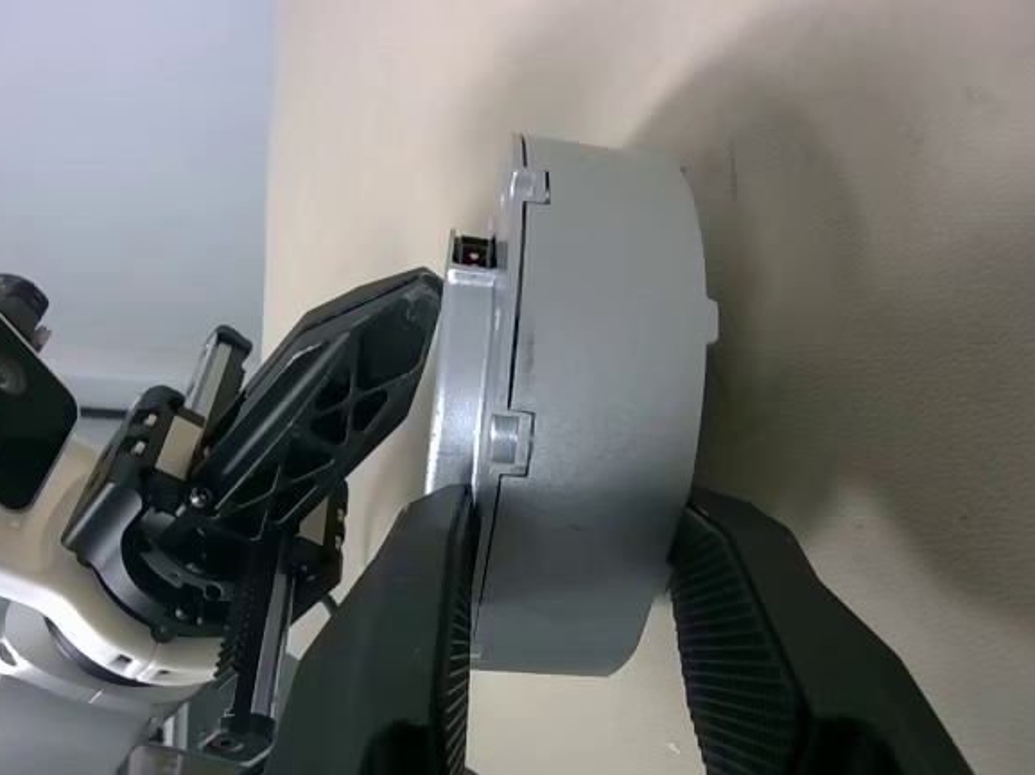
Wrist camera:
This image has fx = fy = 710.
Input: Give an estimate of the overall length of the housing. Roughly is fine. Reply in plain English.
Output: The longest visible dimension of the housing is 7 centimetres.
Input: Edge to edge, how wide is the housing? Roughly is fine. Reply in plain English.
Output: The estimated width of the housing is 3 centimetres.
